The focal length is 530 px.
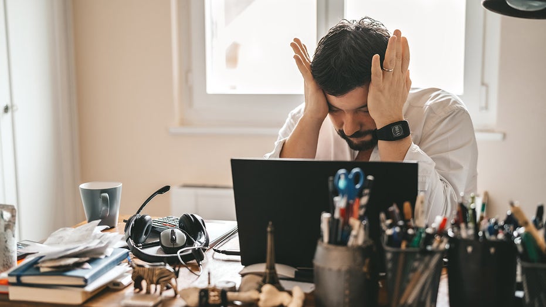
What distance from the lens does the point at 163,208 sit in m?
2.55

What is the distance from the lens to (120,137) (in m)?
2.55

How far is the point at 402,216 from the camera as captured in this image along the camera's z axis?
969mm

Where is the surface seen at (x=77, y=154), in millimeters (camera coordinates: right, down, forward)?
(-964, 6, 2598)

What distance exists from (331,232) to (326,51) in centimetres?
70

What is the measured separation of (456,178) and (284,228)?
0.70 meters

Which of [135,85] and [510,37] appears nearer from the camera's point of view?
[510,37]

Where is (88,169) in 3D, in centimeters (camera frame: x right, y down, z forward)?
(-92, 8, 262)

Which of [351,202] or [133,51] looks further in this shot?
[133,51]

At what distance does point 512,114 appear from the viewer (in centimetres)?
210

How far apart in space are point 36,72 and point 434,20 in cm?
175

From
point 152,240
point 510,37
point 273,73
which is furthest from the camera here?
point 273,73

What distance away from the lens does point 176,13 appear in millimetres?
2459

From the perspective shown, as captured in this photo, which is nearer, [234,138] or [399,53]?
[399,53]

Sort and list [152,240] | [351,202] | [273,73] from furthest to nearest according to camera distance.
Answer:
[273,73], [152,240], [351,202]

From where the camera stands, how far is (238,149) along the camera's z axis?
2.43 meters

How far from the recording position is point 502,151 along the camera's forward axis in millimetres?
2119

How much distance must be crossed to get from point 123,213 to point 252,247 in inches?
66.0

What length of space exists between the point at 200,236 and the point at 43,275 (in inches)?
15.5

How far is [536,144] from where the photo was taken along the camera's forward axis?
2068 mm

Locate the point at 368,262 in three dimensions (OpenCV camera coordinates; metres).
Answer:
(0.15, 0.17, 0.82)

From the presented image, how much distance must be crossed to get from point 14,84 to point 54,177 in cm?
48

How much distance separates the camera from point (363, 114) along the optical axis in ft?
4.82
